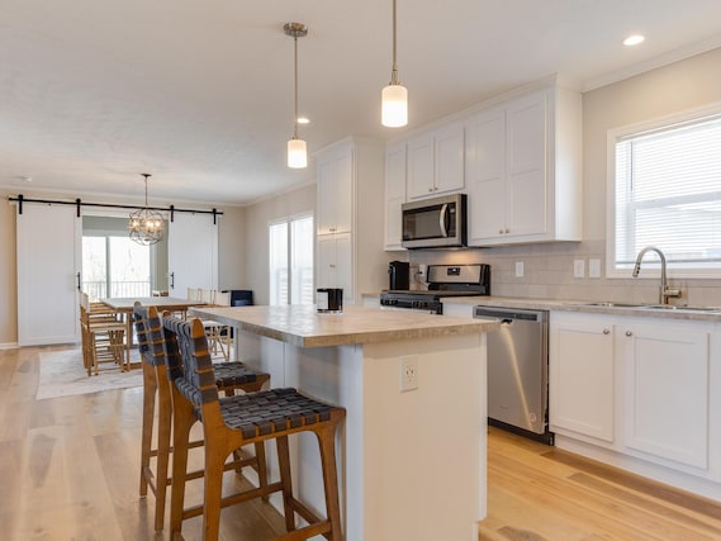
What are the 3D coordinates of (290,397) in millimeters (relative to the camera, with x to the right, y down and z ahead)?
(-259, 471, 1820)

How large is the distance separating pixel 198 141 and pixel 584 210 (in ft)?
11.2

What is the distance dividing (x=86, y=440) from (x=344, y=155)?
3120 millimetres

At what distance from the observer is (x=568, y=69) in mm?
3034

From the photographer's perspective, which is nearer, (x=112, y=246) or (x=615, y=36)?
(x=615, y=36)

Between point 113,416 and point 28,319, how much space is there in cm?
441

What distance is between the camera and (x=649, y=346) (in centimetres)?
250

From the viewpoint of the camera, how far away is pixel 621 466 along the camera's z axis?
2669 mm

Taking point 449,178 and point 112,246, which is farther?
point 112,246

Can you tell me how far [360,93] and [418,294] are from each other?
1.58 meters

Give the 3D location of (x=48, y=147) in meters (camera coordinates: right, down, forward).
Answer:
(-3.06, -1.21, 4.85)

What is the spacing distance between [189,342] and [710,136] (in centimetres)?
293

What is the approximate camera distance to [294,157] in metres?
2.49

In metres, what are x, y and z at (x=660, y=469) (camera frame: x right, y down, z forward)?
(1.55, 1.03, 2.50)

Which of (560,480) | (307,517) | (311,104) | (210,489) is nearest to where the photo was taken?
(210,489)

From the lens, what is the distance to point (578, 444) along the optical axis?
2.89 meters

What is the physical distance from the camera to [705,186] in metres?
2.74

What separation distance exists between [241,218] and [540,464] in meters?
7.16

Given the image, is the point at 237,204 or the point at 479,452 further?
the point at 237,204

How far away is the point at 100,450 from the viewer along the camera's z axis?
3.02m

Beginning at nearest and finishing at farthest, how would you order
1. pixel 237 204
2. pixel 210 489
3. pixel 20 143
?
pixel 210 489
pixel 20 143
pixel 237 204

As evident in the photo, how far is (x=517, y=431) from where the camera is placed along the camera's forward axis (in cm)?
323

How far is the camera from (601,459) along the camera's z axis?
277 cm
